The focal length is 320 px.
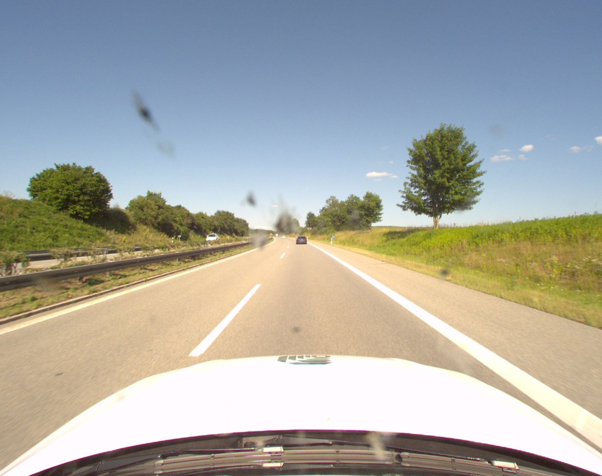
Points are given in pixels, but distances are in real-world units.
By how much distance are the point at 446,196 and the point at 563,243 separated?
52.9 feet

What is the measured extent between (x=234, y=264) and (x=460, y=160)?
20.6m

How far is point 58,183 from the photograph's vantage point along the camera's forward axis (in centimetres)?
3631

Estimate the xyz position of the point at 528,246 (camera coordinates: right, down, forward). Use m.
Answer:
(10.57, 0.37, 15.12)

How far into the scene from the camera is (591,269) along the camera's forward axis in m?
10.3

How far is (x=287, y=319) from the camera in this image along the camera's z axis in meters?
6.10

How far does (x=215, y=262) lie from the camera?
19508mm

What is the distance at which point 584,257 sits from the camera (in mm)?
11559

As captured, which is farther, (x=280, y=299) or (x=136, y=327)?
(x=280, y=299)

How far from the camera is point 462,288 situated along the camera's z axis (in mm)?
8844

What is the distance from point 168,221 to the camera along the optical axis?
60657 mm

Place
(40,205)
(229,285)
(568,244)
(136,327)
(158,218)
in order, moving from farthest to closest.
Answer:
(158,218), (40,205), (568,244), (229,285), (136,327)

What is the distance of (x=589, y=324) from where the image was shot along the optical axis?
5.28 meters

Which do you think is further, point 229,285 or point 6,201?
point 6,201

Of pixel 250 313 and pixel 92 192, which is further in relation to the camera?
pixel 92 192

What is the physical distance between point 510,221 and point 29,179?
1878 inches

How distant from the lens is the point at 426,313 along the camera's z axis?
6390 millimetres

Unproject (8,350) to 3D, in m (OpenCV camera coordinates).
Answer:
(-4.17, 1.57, 4.63)

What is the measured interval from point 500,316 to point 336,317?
2.90 meters

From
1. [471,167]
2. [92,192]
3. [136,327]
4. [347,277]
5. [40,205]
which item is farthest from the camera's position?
[92,192]

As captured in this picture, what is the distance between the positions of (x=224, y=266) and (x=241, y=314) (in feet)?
35.6

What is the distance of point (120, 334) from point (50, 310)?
309 cm

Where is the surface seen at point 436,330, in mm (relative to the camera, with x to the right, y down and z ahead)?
(2110, 1423, 5077)
